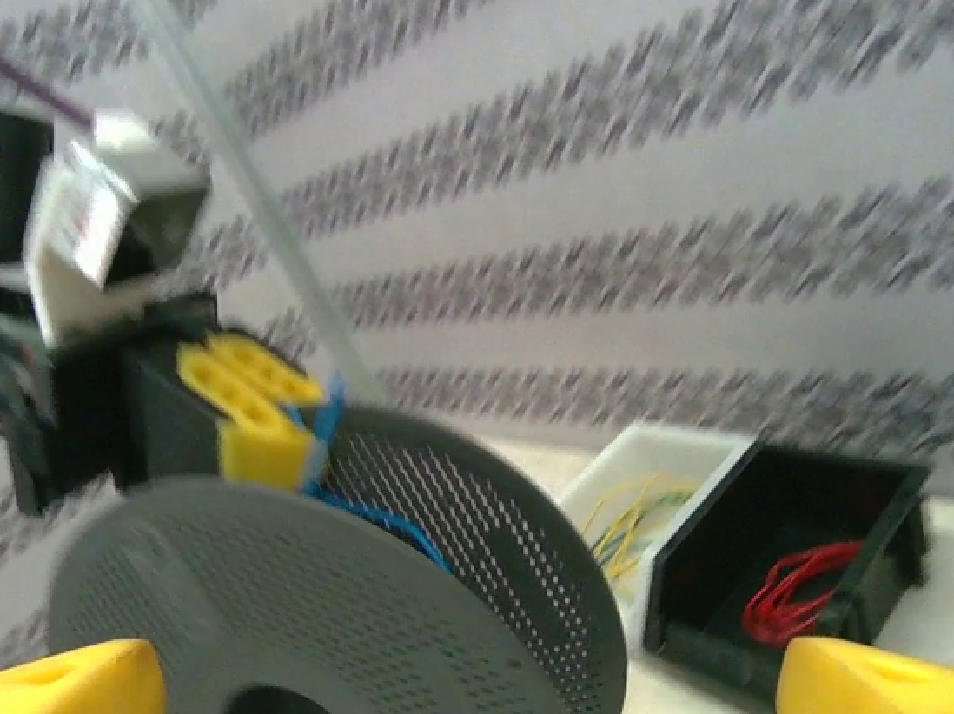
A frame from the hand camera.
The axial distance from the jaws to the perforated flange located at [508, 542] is 12.7 centimetres.
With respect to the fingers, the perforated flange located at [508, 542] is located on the right.
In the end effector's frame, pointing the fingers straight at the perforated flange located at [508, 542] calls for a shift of 1.4 centimetres to the right and 7.1 centimetres down.
